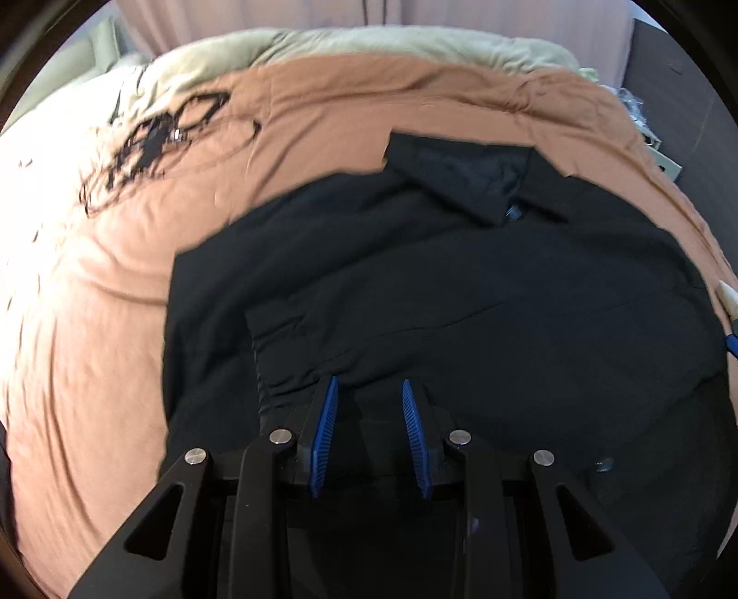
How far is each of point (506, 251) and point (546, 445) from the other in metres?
0.119

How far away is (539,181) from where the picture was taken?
21.0 centimetres

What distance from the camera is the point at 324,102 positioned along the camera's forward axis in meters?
0.336

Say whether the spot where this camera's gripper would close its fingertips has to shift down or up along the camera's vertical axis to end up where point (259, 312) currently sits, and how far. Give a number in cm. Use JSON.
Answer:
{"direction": "up", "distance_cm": 3.4}

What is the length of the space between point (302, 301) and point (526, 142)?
360mm

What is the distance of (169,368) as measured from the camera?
12.3cm

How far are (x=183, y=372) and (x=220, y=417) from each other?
3.2 cm

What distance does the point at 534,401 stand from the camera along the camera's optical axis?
124 mm

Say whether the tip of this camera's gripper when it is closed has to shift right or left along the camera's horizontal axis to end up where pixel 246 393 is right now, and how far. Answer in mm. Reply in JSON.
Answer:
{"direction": "left", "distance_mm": 61}

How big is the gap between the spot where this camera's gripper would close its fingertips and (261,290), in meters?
0.074

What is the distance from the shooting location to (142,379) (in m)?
0.143

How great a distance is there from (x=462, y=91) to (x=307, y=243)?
0.413m

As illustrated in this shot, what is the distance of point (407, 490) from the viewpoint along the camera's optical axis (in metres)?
0.107

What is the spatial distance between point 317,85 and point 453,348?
45.8cm

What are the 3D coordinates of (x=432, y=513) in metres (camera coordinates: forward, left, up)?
(0.103, -0.030, -0.094)

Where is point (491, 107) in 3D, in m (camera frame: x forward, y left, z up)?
(0.337, -0.203, 0.331)

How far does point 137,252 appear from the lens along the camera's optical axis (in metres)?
0.210

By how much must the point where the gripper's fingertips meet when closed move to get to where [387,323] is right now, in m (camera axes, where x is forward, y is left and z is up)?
(0.003, -0.010, 0.029)

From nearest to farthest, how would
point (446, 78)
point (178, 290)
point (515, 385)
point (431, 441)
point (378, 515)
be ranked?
point (431, 441), point (378, 515), point (515, 385), point (178, 290), point (446, 78)

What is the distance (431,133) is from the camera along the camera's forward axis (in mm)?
282

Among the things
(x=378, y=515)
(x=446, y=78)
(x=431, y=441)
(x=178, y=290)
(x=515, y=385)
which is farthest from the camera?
(x=446, y=78)

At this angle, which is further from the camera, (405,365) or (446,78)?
(446,78)

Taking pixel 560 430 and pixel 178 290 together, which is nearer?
pixel 560 430

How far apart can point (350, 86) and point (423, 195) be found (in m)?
0.319

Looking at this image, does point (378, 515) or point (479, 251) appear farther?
point (479, 251)

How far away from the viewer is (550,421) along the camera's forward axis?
119 mm

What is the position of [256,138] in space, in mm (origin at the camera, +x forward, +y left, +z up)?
(302, 148, 229)
